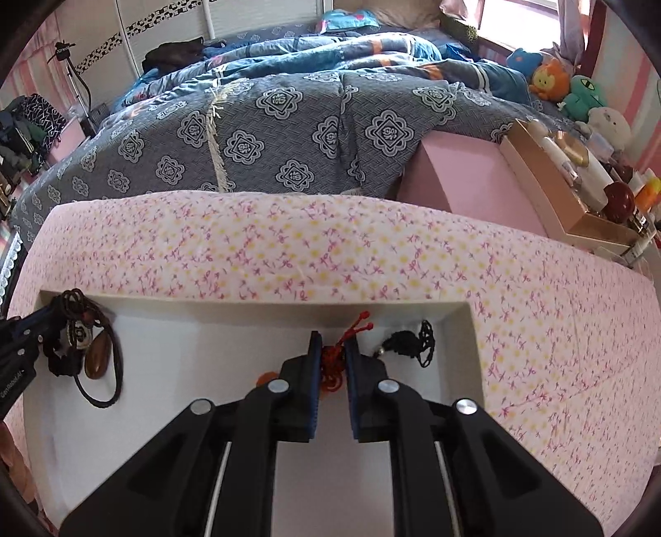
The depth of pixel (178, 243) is 6.6 inches.
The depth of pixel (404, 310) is 4.5 inches.
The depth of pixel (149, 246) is 6.5 inches.
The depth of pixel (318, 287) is 5.9 inches.
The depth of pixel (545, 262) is 6.1 inches.
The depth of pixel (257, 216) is 6.9 inches.
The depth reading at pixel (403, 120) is 14.6 inches.
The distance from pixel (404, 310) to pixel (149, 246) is 7.5 inches.
